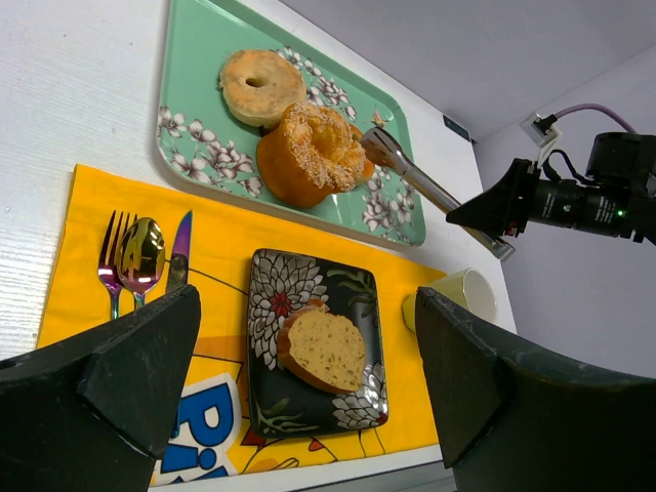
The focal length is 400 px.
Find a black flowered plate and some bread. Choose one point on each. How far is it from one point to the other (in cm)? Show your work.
Black flowered plate: at (288, 407), depth ≈ 41.0 cm
Bread: at (320, 342), depth ≈ 44.0 cm
Difference across the image ≈ 6.8 cm
Depth difference = 44.0 - 41.0 = 3.0 cm
Distance = sqrt(difference across the image^2 + depth difference^2) = sqrt(6.8^2 + 3.0^2) = 7.4 cm
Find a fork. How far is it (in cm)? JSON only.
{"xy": [108, 276], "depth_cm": 34.6}
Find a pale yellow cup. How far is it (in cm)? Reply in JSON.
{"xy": [465, 287], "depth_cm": 53.7}
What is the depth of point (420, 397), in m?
0.56
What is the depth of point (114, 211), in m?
0.36
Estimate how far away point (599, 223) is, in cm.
45.7
